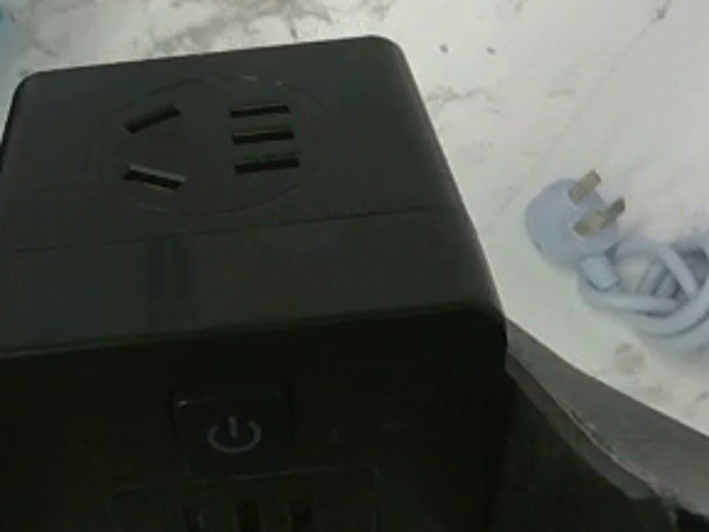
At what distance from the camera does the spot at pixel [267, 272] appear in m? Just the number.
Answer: 0.102
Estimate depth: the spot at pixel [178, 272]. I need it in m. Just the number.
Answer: 0.102
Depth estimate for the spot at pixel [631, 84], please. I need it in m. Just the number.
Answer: 0.466
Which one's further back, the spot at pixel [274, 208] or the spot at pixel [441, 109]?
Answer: spot at pixel [441, 109]
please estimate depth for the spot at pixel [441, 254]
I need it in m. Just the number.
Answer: 0.105
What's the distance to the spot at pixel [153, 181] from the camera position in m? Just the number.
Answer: 0.115
